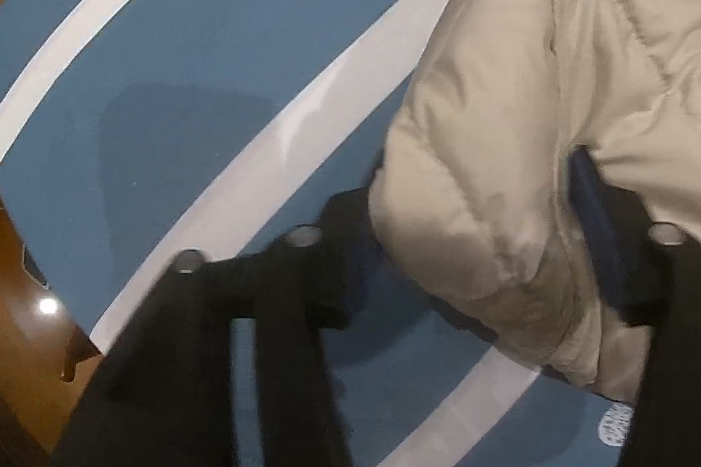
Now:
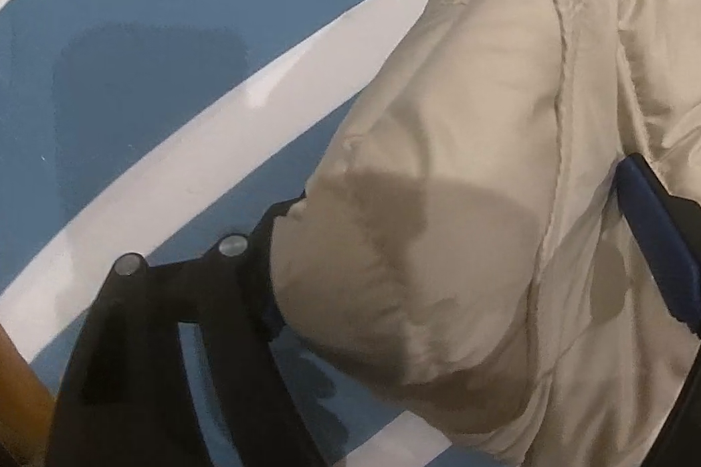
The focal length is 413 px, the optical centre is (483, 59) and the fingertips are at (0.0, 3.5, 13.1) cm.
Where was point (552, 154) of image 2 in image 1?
[555, 88]
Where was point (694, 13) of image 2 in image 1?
out of view
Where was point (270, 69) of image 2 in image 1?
[324, 76]
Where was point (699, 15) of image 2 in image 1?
out of view
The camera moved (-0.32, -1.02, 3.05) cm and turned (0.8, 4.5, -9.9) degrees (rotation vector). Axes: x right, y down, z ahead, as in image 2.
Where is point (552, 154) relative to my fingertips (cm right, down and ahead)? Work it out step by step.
In image 1: (555, 88)
Lens distortion: small
Corrected for the turn = (555, 88) rotated by (-0.8, -4.5, 9.9) degrees = (516, 103)
Parallax in y = 103 - 154 = -51 px
Pixels from centre = 103 - 59 = 44 px
Depth = (focal length × move down - pixels from centre × move ahead) / parallax = (413 × (-1.02) - 44 × 3.05) / (-51) = (-421.26 - 134.2) / (-51) = -555.46 / (-51) = 10.9 cm
Right of the camera = (x - centre x) × depth / focal length = (552 - 483) × 10.9 / 413 = 1.8 cm
Down from the camera = (y - centre y) × depth / focal length = (154 - 59) × 10.9 / 413 = 2.5 cm
From the fingertips = (right, down, depth) - fingertips = (1.8, 2.5, 10.9) - (0.0, 3.5, 13.1) = (1.8, -1.0, -2.2) cm
If I closed now, would that point be between the fingertips? maybe
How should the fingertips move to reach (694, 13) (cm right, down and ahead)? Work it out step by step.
In image 1: out of view, so can't triangulate
Depth by eye ≈ 14.0 cm
Right of the camera ≈ 7.9 cm
Down from the camera ≈ -1.7 cm
From the fingertips = (right, down, depth) - fingertips = (7.9, -1.7, 14.0) - (0.0, 3.5, 13.1) = (7.9, -5.2, 0.9) cm
If I closed now, would that point be between the fingertips? no
